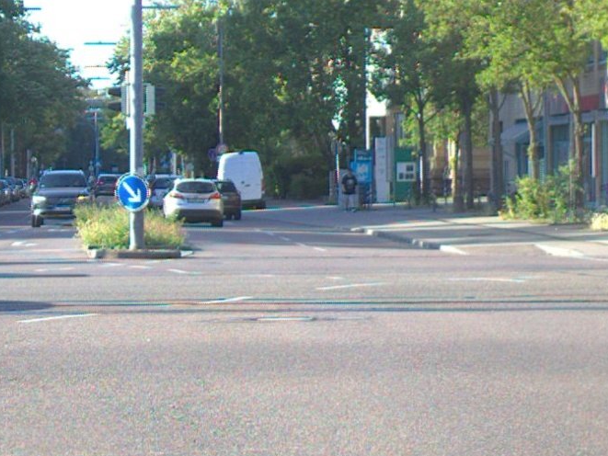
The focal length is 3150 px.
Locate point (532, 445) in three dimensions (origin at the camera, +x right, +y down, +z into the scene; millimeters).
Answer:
(1071, 1017, 14902)

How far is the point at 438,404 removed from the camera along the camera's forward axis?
56.5ft

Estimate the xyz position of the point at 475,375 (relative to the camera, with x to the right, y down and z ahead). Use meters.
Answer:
(1.03, 0.88, 19.01)

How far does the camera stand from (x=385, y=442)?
49.6 ft

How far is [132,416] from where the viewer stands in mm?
16719

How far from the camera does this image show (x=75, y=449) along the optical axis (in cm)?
1504

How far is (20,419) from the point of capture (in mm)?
16604

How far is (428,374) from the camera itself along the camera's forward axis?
19.2 metres

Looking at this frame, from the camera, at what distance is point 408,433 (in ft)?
51.3

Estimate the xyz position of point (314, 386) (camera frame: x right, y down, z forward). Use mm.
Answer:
(60, 925, 18485)

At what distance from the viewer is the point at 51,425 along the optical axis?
16149 mm

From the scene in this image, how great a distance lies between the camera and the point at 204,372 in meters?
19.7

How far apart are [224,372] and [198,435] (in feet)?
13.3
